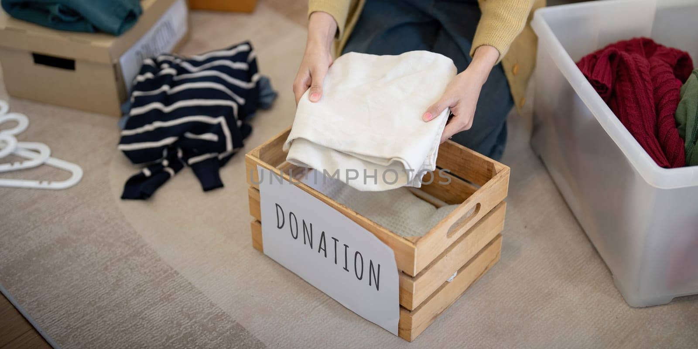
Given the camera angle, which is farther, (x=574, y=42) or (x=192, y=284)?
(x=574, y=42)

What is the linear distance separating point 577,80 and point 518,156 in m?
0.32

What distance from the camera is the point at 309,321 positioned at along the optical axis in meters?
1.03

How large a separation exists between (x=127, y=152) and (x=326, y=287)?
55 centimetres

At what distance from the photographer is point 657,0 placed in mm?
1247

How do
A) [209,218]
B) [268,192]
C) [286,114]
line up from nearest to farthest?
[268,192]
[209,218]
[286,114]

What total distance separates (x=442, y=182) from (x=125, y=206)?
636 mm

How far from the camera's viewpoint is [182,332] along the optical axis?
1.01 metres

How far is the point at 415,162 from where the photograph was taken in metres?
0.88

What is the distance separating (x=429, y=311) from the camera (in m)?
0.99

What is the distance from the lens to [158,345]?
992mm

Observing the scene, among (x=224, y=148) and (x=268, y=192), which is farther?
(x=224, y=148)

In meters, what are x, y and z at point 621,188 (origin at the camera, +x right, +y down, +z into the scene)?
(0.44, 0.02, 1.02)

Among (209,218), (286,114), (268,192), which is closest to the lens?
(268,192)

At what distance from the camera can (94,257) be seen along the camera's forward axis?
1150 millimetres

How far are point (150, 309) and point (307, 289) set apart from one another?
26cm

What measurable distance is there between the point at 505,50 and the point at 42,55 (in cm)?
108

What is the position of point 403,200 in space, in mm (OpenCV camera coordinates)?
(99, 47, 1136)

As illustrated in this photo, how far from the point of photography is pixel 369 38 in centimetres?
124

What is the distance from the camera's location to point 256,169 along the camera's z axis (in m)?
1.03

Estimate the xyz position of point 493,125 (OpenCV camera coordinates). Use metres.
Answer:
(0.28, -0.09, 1.22)

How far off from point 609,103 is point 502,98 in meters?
0.20
